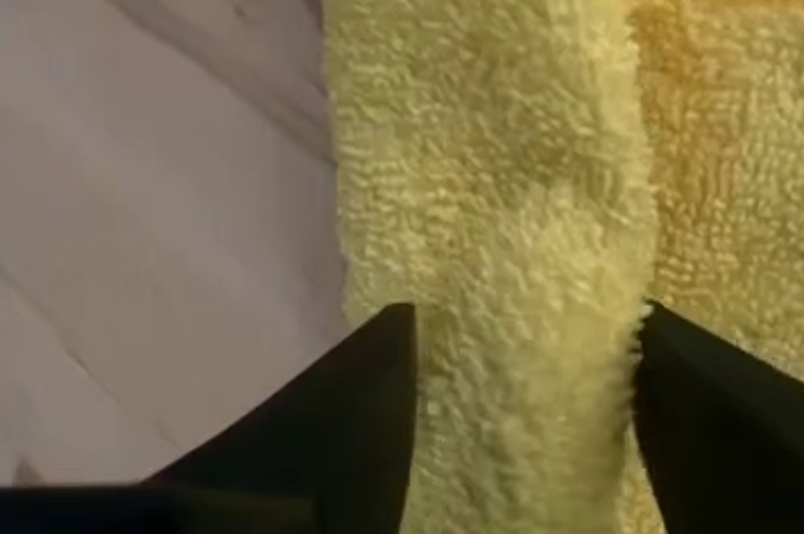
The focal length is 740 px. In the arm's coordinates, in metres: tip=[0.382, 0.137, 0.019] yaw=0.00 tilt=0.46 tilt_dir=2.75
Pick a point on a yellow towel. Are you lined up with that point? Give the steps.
Yellow towel: at (503, 283)
Going straight down, the gripper lands at: (529, 334)
Offset right in the image ~ -0.001 m
Offset up in the image ~ 0.010 m
Image right, in the arm's axes = (cos(yaw), sin(yaw)) = (cos(0.00), sin(0.00)) = (1.000, 0.000)
Image up, in the arm's axes = (-sin(yaw), cos(yaw)) = (0.000, 1.000)
Move = offset right * image right + offset up * image up = -0.001 * (1.000, 0.000) + 0.010 * (0.000, 1.000) = (-0.001, 0.010) m
New position = tip + move = (0.382, 0.137) + (-0.001, 0.010) = (0.381, 0.147) m
Length of the move = sqrt((-0.001)**2 + 0.010**2) = 0.010 m
Lined up (within 0.02 m)? 0.010 < 0.02, so yes
